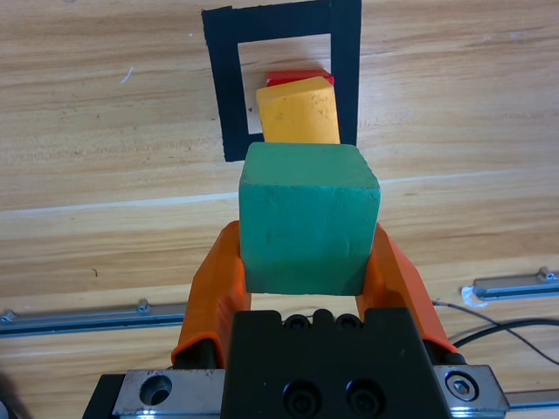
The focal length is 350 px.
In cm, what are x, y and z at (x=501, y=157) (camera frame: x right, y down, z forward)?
(17.8, -4.4, 27.2)

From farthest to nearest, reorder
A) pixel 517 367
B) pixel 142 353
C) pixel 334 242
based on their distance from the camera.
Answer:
pixel 517 367 > pixel 142 353 > pixel 334 242

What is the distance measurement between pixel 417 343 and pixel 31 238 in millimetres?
334

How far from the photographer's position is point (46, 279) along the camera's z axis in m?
0.319

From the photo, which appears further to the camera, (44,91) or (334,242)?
(44,91)

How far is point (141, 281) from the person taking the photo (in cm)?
32.4

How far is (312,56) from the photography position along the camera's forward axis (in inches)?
9.18

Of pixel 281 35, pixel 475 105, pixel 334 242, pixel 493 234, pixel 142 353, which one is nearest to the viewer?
pixel 334 242

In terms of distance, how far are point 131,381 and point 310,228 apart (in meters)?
0.059

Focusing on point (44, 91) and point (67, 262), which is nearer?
point (44, 91)

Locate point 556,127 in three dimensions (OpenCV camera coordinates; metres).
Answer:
(0.214, -0.065, 0.261)

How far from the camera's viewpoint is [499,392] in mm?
66

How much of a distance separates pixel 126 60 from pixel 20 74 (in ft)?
0.245

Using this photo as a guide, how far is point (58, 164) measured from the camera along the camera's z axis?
0.872 feet

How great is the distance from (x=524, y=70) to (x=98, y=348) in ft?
1.510

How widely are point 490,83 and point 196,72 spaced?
8.22 inches

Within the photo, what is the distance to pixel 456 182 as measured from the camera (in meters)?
0.282

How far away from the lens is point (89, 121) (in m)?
0.251

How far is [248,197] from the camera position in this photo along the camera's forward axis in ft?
0.320

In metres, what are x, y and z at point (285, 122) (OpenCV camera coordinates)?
(0.003, -0.046, 0.175)

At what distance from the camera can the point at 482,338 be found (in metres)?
0.374

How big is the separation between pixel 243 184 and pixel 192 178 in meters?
0.189

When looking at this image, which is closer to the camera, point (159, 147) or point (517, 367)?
point (159, 147)
